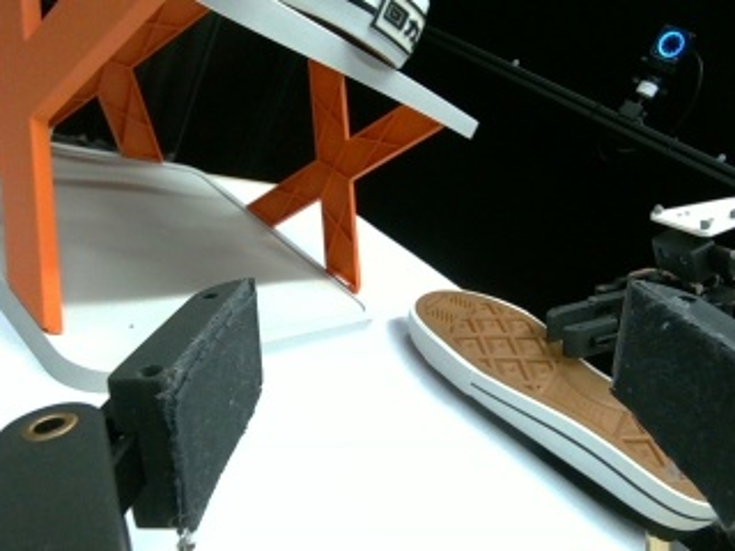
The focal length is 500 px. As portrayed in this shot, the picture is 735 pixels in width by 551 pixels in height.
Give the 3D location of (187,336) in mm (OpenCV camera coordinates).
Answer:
(-26, 9, 75)

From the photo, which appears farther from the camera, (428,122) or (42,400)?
(428,122)

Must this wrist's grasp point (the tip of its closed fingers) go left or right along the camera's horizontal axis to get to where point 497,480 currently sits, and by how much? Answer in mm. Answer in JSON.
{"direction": "right", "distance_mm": 61}

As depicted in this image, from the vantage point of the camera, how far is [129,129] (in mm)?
441

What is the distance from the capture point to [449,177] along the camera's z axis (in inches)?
57.72

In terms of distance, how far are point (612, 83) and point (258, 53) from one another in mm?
1124

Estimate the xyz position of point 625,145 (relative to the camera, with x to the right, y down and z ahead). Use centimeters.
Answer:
(65.1, -32.7, 121.4)

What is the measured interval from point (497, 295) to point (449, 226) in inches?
9.81

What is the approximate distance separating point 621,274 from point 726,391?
1.326m

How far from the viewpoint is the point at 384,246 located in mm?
635

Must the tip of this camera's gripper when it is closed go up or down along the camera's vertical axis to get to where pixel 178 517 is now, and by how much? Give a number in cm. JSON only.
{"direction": "down", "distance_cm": 2.7}

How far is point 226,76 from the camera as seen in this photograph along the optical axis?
166.6 cm

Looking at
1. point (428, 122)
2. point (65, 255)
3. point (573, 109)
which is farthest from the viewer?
point (573, 109)

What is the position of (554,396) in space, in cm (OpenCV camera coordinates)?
(12.6, 8.1, 32.9)

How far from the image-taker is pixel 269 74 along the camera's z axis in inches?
68.42

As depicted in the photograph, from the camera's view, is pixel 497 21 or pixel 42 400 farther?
pixel 497 21

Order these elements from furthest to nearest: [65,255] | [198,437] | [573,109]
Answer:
[573,109] → [65,255] → [198,437]

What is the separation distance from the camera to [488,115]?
138.8 centimetres

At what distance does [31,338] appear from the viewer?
8.74 inches

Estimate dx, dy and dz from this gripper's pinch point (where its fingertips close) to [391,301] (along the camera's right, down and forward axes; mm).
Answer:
(7, 19, 364)

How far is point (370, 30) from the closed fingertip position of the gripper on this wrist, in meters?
0.144

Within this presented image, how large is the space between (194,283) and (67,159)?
0.569 feet

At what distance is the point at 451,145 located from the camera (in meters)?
1.453

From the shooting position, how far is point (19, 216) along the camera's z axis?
0.224 meters

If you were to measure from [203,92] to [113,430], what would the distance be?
1.771m

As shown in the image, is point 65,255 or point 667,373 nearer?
point 667,373

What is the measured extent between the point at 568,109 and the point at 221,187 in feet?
3.404
